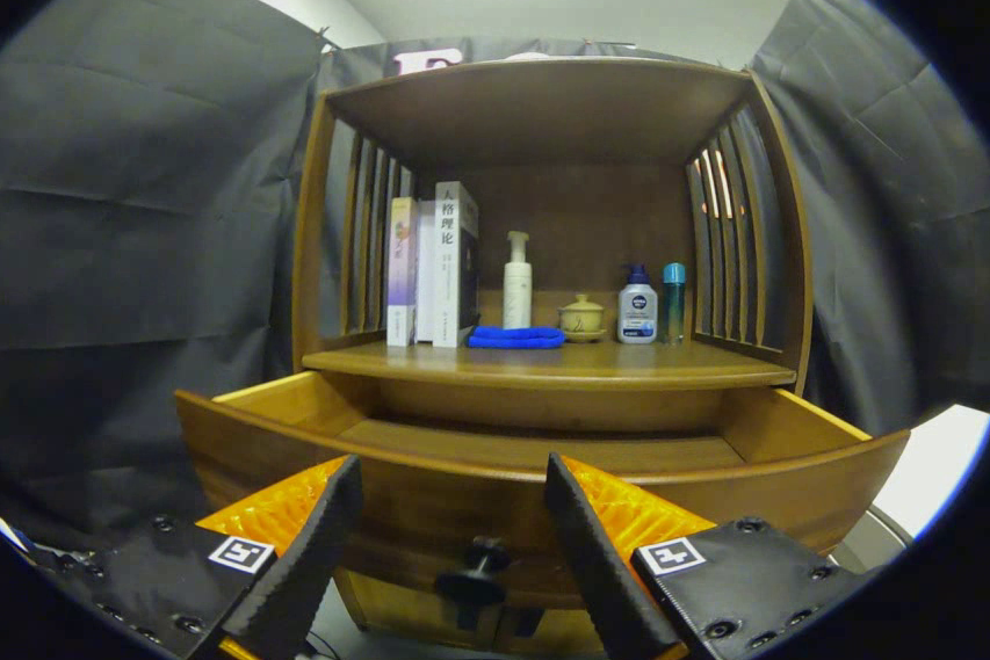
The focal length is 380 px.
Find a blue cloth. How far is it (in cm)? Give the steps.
Pixel: (488, 338)
Opposite edges: (470, 336), (563, 338)
Span in pixels = √((563 − 470)² + (338 − 336)²) = 93 px
Real span ≈ 12.9 cm
Depth = focal length × real span ÷ span in pixels = 380 × 12.9 ÷ 93 = 52.7 cm
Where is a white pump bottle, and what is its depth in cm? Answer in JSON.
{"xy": [519, 270], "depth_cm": 58.0}
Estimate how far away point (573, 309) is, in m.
0.567
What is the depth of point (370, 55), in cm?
121.9
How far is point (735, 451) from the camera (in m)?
0.317
